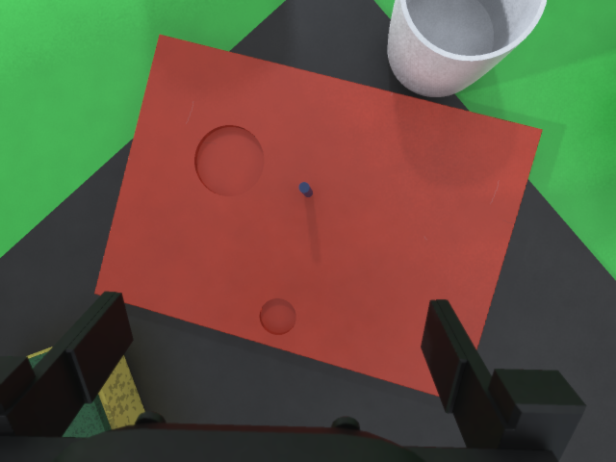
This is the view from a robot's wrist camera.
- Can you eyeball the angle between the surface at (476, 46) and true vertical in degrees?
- Approximately 90 deg
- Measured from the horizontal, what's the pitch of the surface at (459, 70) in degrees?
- Approximately 89 deg
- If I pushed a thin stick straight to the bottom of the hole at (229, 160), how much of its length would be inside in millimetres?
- Approximately 3 mm
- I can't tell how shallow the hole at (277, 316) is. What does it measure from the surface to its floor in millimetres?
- Approximately 4 mm
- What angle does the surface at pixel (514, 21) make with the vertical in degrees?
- Approximately 2 deg
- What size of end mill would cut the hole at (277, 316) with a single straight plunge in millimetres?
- Approximately 19 mm
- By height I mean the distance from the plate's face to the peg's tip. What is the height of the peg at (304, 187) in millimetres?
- Approximately 27 mm
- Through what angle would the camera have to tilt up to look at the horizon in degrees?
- Approximately 86 deg
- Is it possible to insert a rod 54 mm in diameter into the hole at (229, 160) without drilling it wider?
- No
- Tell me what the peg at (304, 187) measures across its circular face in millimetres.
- Approximately 5 mm
